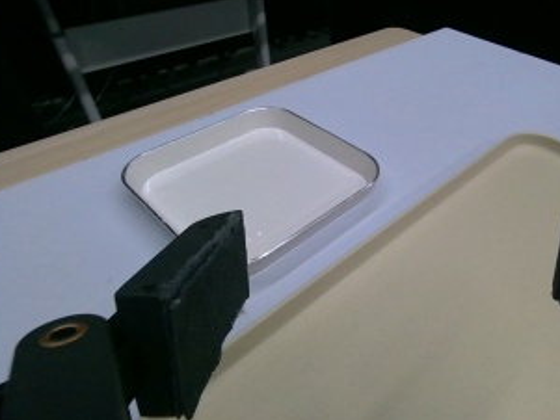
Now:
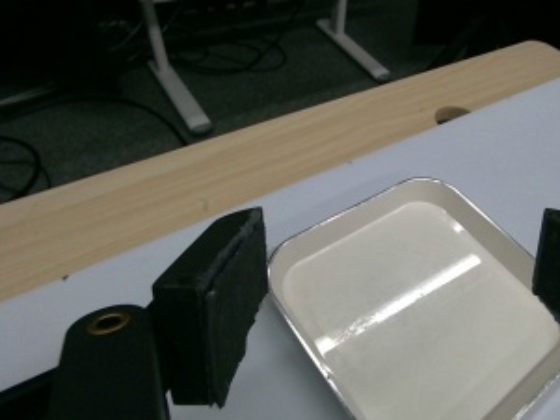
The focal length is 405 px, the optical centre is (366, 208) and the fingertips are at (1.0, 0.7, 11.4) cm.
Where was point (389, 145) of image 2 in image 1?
[245, 99]
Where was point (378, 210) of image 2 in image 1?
[224, 135]
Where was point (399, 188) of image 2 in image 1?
[240, 117]
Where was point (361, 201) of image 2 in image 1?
[205, 127]
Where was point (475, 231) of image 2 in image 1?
[307, 138]
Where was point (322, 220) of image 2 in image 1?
[172, 140]
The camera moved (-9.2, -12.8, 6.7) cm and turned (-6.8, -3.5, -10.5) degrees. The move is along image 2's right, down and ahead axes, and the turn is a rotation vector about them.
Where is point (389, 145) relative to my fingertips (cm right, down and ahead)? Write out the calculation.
In image 1: (245, 99)
Lens distortion: small
Without the rotation = (245, 99) rotated by (6.8, 3.5, 10.5) degrees = (294, 29)
Shift in y = 29 - 145 = -116 px
Pixels from centre = 29 - 208 = -179 px
Depth = (focal length · move down - pixels from centre · move ahead) / shift = (405 · (-12.8) - (-179) · 6.7) / (-116) = (-5184 - (-1199.3)) / (-116) = -3984.7 / (-116) = 34.4 cm
Right of the camera = (x - centre x) · depth / focal length = (389 - 366) · 34.4 / 405 = 2.0 cm
Down from the camera = (y - centre y) · depth / focal length = (145 - 208) · 34.4 / 405 = -5.4 cm
Offset = (right, down, depth) - fingertips = (2.0, -5.4, 34.4) - (1.0, 0.7, 11.4) = (1.0, -6.1, 23.0) cm
Would the fingertips close on that exact spot? no
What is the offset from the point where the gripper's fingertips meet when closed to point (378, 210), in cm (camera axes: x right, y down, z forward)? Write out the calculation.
In image 1: (224, 135)
Lens distortion: small
Without the rotation = (224, 135) rotated by (6.8, 3.5, 10.5) degrees = (267, 63)
Shift in y = 63 - 210 = -147 px
Pixels from centre = 63 - 208 = -145 px
Depth = (focal length · move down - pixels from centre · move ahead) / shift = (405 · (-12.8) - (-145) · 6.7) / (-147) = (-5184 - (-971.5)) / (-147) = -4212.5 / (-147) = 28.7 cm
Right of the camera = (x - centre x) · depth / focal length = (378 - 366) · 28.7 / 405 = 0.9 cm
Down from the camera = (y - centre y) · depth / focal length = (210 - 208) · 28.7 / 405 = 0.1 cm
Offset = (right, down, depth) - fingertips = (0.9, 0.1, 28.7) - (1.0, 0.7, 11.4) = (-0.1, -0.6, 17.3) cm
Would the fingertips close on that exact spot? no
